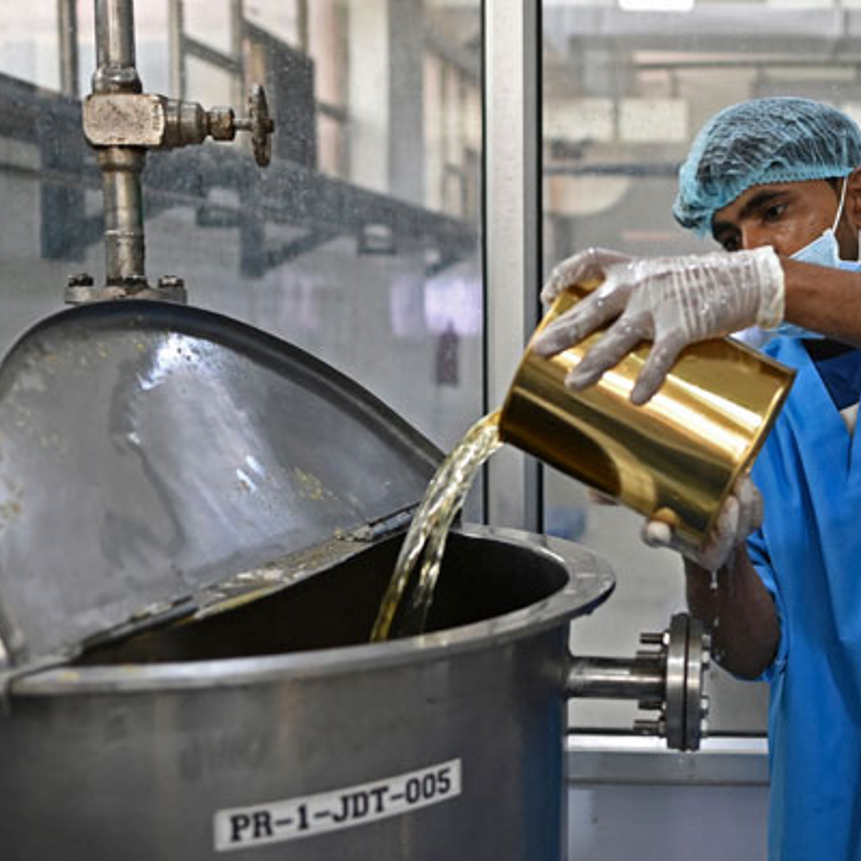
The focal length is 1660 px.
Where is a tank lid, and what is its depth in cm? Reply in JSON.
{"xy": [166, 474], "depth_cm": 160.2}
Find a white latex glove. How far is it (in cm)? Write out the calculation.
Position in the image: (659, 306)
Edge pixels: (534, 339), (782, 280)
Span in the image = sqrt((782 - 534)**2 + (339 - 280)**2) = 255 px
Physical span ~ 24.4 cm
Depth = focal length * physical span / span in the image = 1660 * 24.4 / 255 = 158.8 cm
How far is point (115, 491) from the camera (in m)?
1.524
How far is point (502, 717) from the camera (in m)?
1.497
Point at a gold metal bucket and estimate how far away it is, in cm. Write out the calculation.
Position in the image: (653, 433)
Edge pixels: (502, 412), (767, 435)
Span in the image = sqrt((767 - 502)**2 + (435 - 412)**2) = 266 px
Physical span ~ 25.6 cm
Depth = focal length * physical span / span in the image = 1660 * 25.6 / 266 = 159.8 cm
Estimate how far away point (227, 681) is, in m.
1.329
